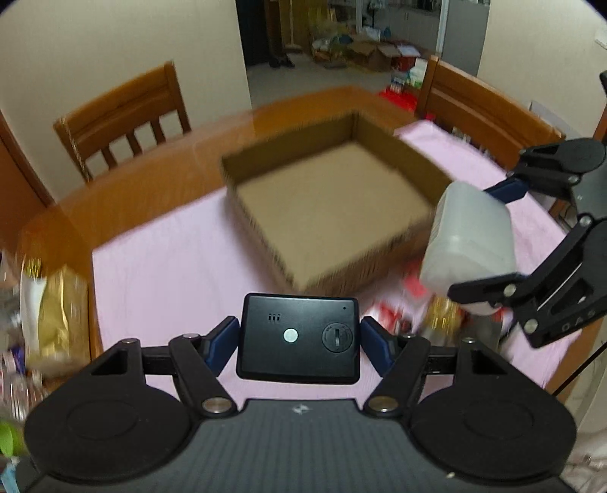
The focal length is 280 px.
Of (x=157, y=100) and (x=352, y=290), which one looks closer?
(x=352, y=290)

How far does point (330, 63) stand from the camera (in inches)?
109.22

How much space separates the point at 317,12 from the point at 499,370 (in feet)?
13.251

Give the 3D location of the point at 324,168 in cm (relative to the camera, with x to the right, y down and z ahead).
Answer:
(3.8, -13.4, 42.9)

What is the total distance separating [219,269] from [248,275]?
0.039 metres

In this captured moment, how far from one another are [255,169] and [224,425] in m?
0.405

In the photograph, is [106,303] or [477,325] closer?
[477,325]

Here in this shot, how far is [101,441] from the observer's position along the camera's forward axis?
1.49 inches

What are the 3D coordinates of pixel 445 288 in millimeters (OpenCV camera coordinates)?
(96, 22, 167)

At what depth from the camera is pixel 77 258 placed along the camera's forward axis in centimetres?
37.0

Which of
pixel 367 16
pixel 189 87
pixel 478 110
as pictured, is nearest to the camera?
pixel 478 110

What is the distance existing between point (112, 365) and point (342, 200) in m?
0.353

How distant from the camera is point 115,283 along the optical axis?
338 mm

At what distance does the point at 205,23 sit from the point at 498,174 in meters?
1.928

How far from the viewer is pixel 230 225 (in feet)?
1.267

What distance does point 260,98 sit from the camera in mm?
2248

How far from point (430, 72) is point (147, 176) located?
69.4cm

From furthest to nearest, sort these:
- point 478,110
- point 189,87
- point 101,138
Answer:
1. point 189,87
2. point 101,138
3. point 478,110

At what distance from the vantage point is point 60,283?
10.82 inches

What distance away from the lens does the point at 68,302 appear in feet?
0.890

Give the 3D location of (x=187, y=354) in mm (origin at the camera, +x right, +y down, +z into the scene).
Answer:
(-37, 33, 84)

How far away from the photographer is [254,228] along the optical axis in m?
0.294

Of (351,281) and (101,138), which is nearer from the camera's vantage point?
(351,281)
